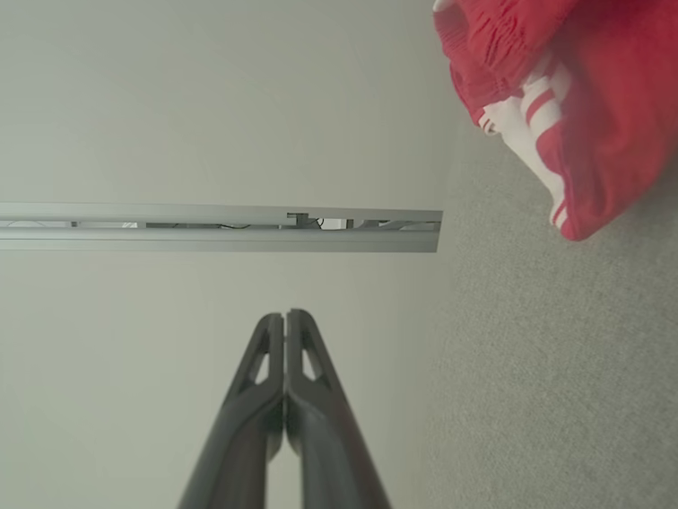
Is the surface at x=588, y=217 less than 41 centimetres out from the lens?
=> yes
